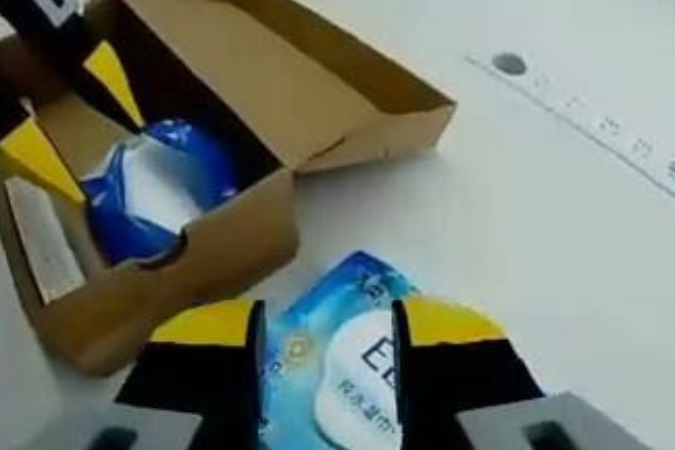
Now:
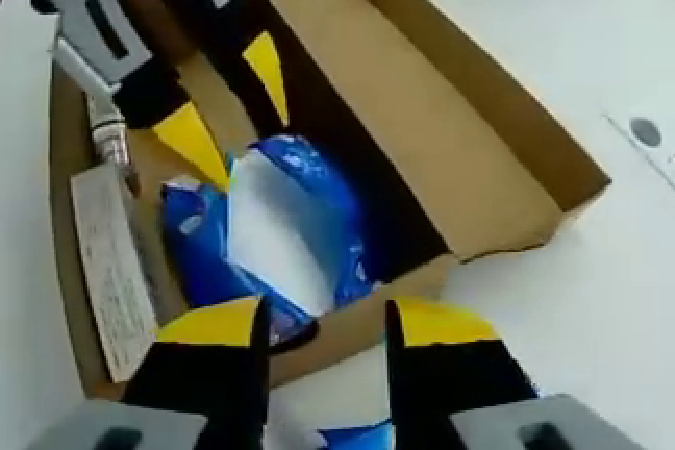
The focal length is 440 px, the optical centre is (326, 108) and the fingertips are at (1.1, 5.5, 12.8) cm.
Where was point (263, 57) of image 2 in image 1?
[104, 64]
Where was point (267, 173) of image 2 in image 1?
[155, 150]
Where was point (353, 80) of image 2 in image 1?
[211, 66]
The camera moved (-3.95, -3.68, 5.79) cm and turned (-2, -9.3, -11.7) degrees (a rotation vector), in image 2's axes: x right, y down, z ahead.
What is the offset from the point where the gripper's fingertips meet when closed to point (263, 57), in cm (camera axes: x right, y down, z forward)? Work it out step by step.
In image 1: (104, 64)
Lens distortion: too large to triangulate
Estimated depth ~ 20.7 cm
Right of the camera = (x - centre x) * depth / focal length = (263 - 326) * 20.7 / 440 = -3.0 cm
Down from the camera = (y - centre y) * depth / focal length = (57 - 108) * 20.7 / 440 = -2.4 cm
From the fingertips = (right, down, depth) - fingertips = (-3.0, -2.4, 20.7) - (1.1, 5.5, 12.8) = (-4.1, -7.9, 7.9) cm
Between the fingers? no
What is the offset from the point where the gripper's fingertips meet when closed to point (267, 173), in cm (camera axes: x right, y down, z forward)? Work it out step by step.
In image 1: (155, 150)
Lens distortion: small
Corrected for the turn = (155, 150) rotated by (2, 9.3, 11.7) degrees = (230, 106)
Parallax in y = 106 - 173 = -67 px
Pixels from centre = 106 - 108 = -2 px
Depth = (focal length * move down - pixels from centre * move ahead) / parallax = (440 * (-3.68) - (-2) * 5.79) / (-67) = (-1619.2 - (-11.58)) / (-67) = -1607.62 / (-67) = 24.0 cm
Right of the camera = (x - centre x) * depth / focal length = (267 - 326) * 24.0 / 440 = -3.2 cm
Down from the camera = (y - centre y) * depth / focal length = (173 - 108) * 24.0 / 440 = 3.5 cm
From the fingertips = (right, down, depth) - fingertips = (-3.2, 3.5, 24.0) - (1.1, 5.5, 12.8) = (-4.3, -2.0, 11.2) cm
Between the fingers? no
